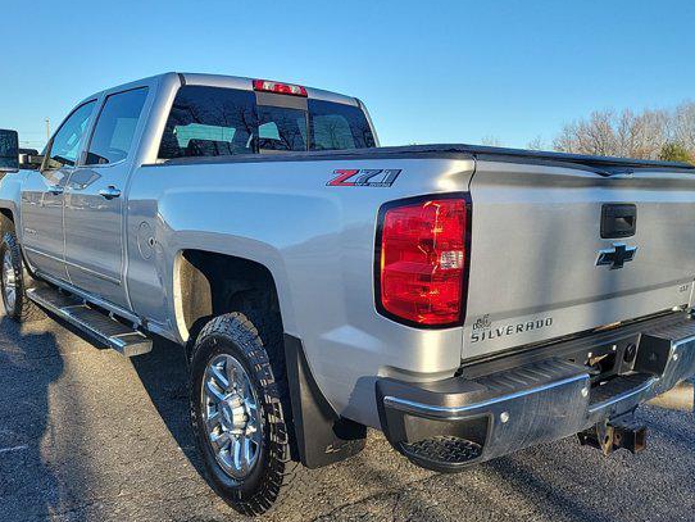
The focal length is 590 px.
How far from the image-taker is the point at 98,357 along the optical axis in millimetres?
5277

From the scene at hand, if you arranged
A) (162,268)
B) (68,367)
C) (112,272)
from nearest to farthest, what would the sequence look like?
(162,268), (112,272), (68,367)

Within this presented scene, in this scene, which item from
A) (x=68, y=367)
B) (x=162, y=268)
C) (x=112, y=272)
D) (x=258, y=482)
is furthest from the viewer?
(x=68, y=367)

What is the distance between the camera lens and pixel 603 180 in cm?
249

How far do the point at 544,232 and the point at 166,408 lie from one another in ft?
9.63

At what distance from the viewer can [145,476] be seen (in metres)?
3.15

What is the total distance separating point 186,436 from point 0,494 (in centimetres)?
100

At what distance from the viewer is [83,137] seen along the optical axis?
15.2 feet

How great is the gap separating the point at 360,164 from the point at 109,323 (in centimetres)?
273

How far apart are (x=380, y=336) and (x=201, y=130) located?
96.1 inches

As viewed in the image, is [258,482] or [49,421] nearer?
[258,482]

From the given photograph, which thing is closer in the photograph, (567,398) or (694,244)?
(567,398)

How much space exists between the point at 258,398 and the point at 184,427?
56.0 inches

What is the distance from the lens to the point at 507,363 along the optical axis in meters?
2.24

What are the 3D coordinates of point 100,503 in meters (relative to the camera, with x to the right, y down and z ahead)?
(-1.18, 1.16, 2.89)

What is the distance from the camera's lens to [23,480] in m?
3.10

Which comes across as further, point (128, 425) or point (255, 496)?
point (128, 425)

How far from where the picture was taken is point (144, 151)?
3.71 metres

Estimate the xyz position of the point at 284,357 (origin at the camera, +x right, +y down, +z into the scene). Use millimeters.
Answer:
(-280, 426, 2631)

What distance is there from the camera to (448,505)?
2.83 m

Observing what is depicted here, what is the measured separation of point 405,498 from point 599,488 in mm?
1008

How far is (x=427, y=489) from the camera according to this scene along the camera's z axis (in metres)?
2.99

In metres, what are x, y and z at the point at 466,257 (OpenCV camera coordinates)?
(0.41, -0.01, 2.03)
